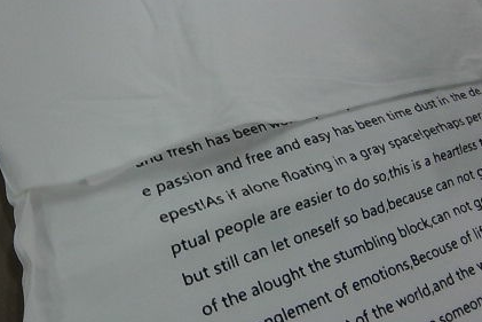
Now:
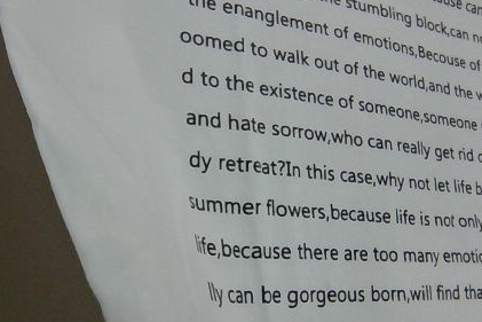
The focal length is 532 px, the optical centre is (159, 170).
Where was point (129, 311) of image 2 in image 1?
out of view
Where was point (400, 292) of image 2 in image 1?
out of view
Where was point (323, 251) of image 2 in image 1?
out of view
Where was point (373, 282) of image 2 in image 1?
out of view
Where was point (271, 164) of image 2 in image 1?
out of view
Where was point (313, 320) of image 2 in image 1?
out of view
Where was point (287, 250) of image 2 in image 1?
out of view
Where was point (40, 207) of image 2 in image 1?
out of view
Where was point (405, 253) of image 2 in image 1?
out of view
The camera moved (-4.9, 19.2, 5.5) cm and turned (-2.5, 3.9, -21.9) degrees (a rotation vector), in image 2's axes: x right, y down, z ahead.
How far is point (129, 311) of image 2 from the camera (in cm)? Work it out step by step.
Match in image 1: out of view, so can't triangulate
Estimated depth ≈ 21.2 cm
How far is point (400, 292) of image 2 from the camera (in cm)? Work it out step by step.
Match in image 1: out of view, so can't triangulate
Estimated depth ≈ 30.9 cm
